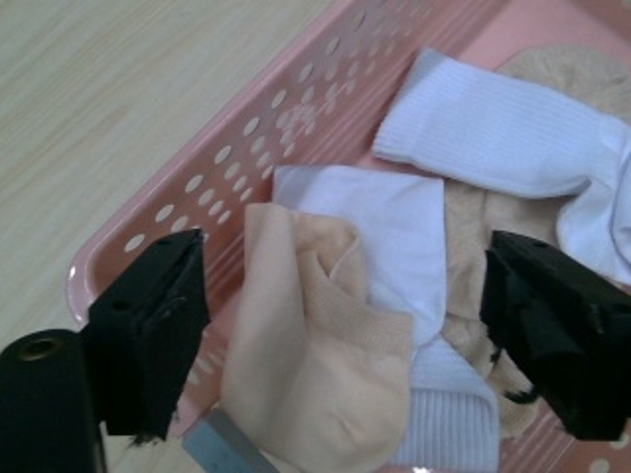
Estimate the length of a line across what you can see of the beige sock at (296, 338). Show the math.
True span ≈ 7.1 cm
Endpoints: (233, 329), (409, 354)
Apparent span = √((409 - 233)² + (354 - 329)²) = 178 px
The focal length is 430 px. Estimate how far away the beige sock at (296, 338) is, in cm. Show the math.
Depth = focal length · true span / apparent span = 430 · 7.1 / 178 = 17.2 cm
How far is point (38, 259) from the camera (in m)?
0.23
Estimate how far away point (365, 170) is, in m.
0.21
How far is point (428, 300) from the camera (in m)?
0.19
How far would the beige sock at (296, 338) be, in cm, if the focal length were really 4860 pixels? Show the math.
Depth = focal length · true span / apparent span = 4860 · 7.1 / 178 = 193.9 cm
